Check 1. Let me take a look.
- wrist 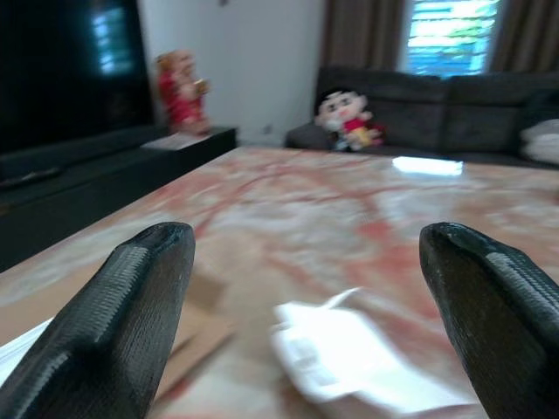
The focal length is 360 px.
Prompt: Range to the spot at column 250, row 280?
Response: Close to 34.4 cm.

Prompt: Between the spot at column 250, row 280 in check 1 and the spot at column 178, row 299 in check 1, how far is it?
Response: I'd say 25.8 cm.

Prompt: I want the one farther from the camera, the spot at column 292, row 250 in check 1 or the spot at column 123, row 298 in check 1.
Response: Looks like the spot at column 292, row 250 in check 1.

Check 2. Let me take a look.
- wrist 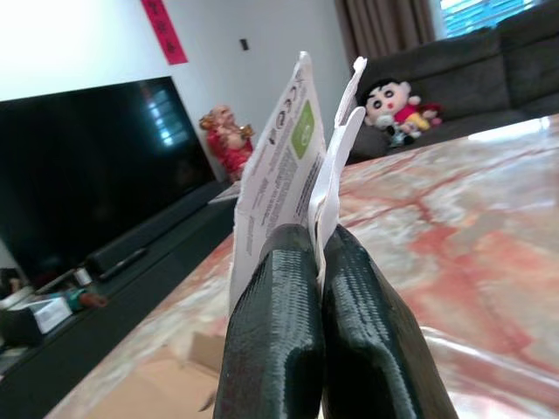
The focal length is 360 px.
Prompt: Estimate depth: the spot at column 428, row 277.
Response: About 33.4 cm from the camera.

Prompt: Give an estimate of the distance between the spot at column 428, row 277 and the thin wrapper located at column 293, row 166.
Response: Around 26.7 cm, point to point.

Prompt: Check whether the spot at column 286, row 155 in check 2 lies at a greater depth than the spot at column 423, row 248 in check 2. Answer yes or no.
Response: no

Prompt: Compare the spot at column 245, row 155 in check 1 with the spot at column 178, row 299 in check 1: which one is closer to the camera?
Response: The spot at column 178, row 299 in check 1 is nearer the lens.

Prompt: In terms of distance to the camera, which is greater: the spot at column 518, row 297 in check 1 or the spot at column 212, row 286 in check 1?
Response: The spot at column 212, row 286 in check 1, it's more distant.

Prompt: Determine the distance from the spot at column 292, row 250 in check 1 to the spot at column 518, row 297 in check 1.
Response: Best guess: 33.9 cm.

